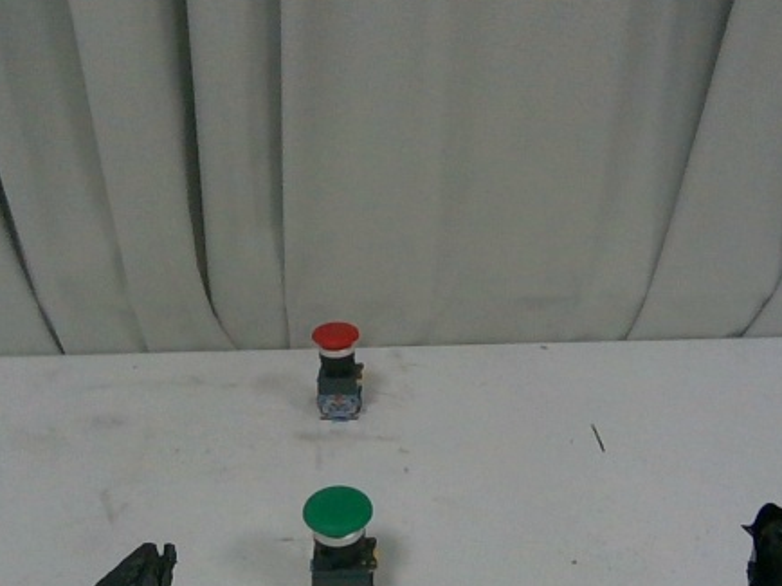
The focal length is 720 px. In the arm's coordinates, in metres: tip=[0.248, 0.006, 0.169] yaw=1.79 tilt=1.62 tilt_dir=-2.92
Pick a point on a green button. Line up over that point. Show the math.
Green button: pixel (339, 558)
Spot straight below the gripper: below the picture
Offset right in the picture ≈ -0.033 m
Offset up in the picture ≈ 0.228 m
Picture right, in the arm's axes = (cos(yaw), sin(yaw)) = (cos(1.79), sin(1.79)) = (-0.217, 0.976)
Picture up, in the arm's axes = (-sin(yaw), cos(yaw)) = (-0.976, -0.217)
Move = offset right × picture right + offset up × picture up = -0.033 × (-0.217, 0.976) + 0.228 × (-0.976, -0.217) = (-0.215, -0.082) m
Goal = tip + move = (0.248, 0.006) + (-0.215, -0.082) = (0.033, -0.076) m
Length of the move = √((-0.215)² + (-0.082)²) = 0.230 m
Lined up before the move (within 0.02 m)? 0.230 ≥ 0.02, so no
